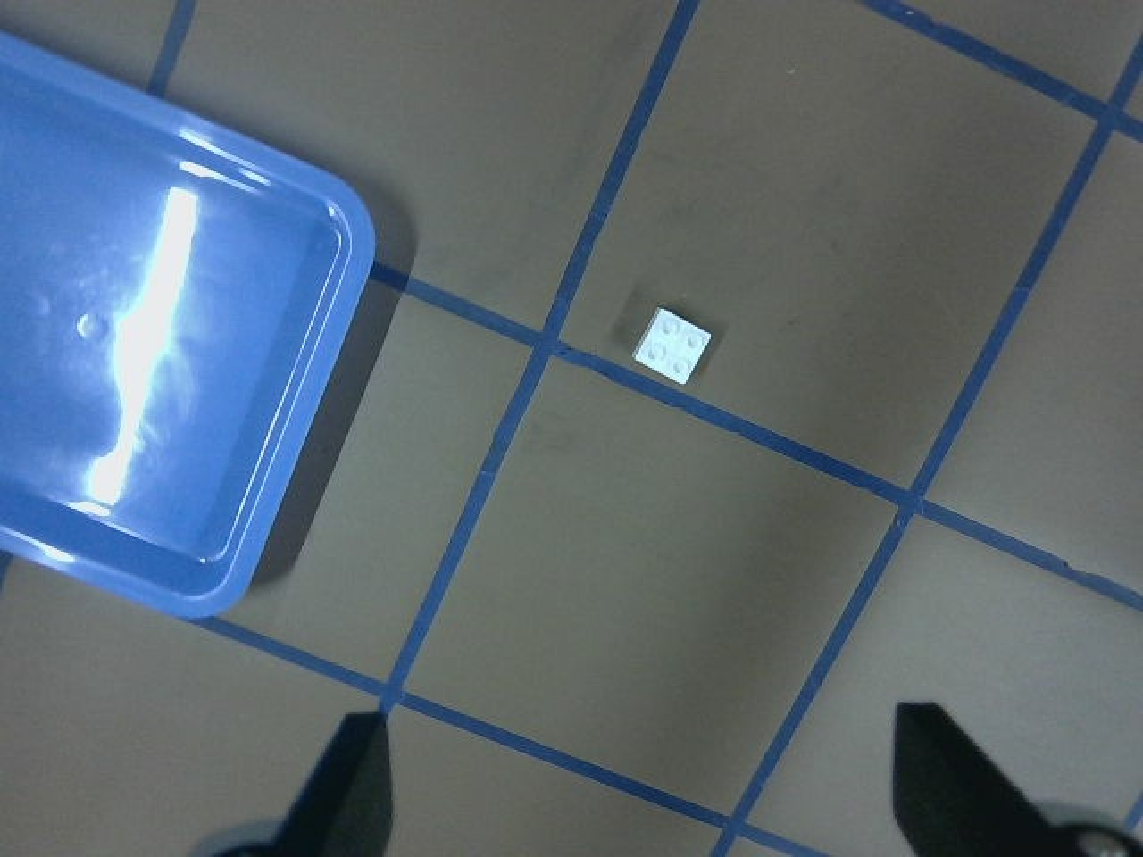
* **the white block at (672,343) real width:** 3.3 centimetres
